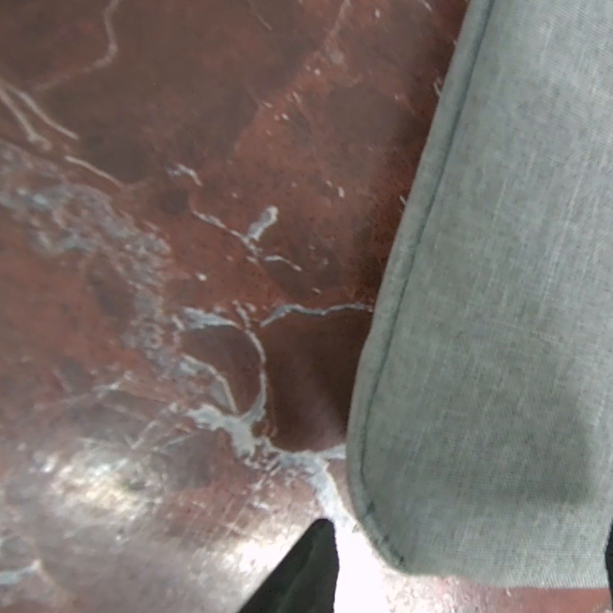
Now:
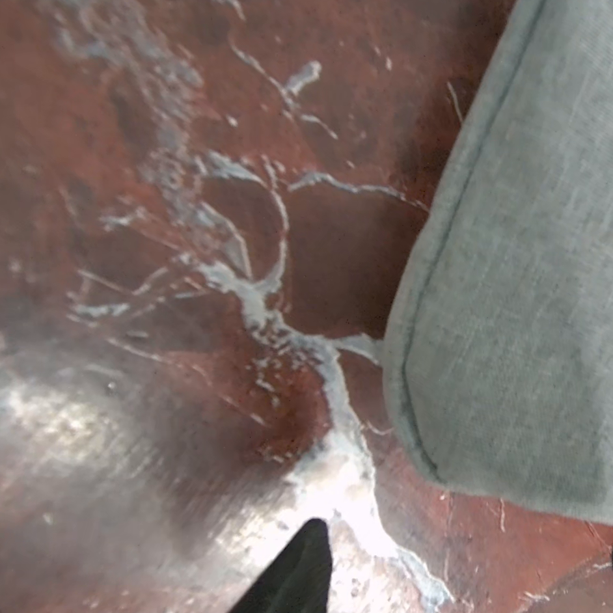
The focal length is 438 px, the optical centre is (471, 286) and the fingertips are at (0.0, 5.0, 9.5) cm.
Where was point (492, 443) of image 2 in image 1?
[454, 535]
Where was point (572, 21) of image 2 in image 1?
[484, 133]
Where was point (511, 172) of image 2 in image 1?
[441, 281]
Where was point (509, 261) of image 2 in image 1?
[448, 365]
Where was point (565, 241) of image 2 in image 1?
[502, 336]
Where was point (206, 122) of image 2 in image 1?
[178, 282]
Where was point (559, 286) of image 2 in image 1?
[502, 379]
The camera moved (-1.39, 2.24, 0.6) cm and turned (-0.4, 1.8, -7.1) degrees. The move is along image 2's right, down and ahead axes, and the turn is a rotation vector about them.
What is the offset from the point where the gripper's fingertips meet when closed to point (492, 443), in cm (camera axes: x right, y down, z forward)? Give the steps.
In image 1: (454, 535)
Lens distortion: small
With the camera's turn undone = (454, 535) rotated by (0.4, -1.8, 7.1) degrees = (410, 527)
Disparity in y = 527 - 443 = 84 px
Pixels from centre = 527 - 286 = 241 px
Depth = (focal length * move down - pixels from centre * move ahead) / disparity = (438 * 2.24 - 241 * 0.6) / 84 = (981.12 - 144.6) / 84 = 836.52 / 84 = 10.0 cm
Right of the camera: about 0.5 cm
Down from the camera: about 3.3 cm
From the fingertips = (right, down, depth) - fingertips = (0.5, 3.3, 10.0) - (0.0, 5.0, 9.5) = (0.5, -1.7, 0.5) cm
Between the fingers? maybe
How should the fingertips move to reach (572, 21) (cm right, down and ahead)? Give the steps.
In image 1: (484, 133)
Lens distortion: small
With the camera's turn undone = (484, 133) rotated by (0.4, -1.8, 7.1) degrees = (489, 132)
Disparity in y = 132 - 21 = 111 px
Pixels from centre = 132 - 286 = -154 px
Depth = (focal length * move down - pixels from centre * move ahead) / disparity = (438 * 2.24 - (-154) * 0.6) / 111 = (981.12 - (-92.4)) / 111 = 1073.52 / 111 = 9.7 cm
Right of the camera: about 2.2 cm
Down from the camera: about -5.5 cm
From the fingertips = (right, down, depth) - fingertips = (2.2, -5.5, 9.7) - (0.0, 5.0, 9.5) = (2.2, -10.5, 0.2) cm
Between the fingers? no
